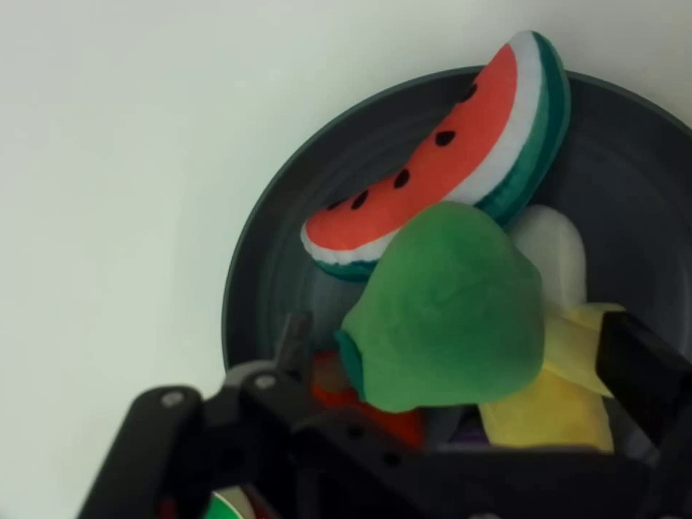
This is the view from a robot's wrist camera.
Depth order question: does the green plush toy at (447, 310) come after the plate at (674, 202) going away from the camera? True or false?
False
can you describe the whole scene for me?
a dark round plate or shallow bowl sits on a white surface with several soft toys piled in it, including a watermelon slice, a rounded green one and some yellow and white ones. black gripper parts cover the bottom of the view, and a bit of something green and red peeks out below them.
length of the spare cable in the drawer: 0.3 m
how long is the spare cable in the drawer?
0.3 m
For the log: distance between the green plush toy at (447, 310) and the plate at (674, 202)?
14.8 centimeters
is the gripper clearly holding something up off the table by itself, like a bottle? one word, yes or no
no
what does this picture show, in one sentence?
it shows a close view from a black gripper over a dark dish full of plush fruit and vegetable style toys on a white surface.
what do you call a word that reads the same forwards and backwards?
it's called a palindrome.
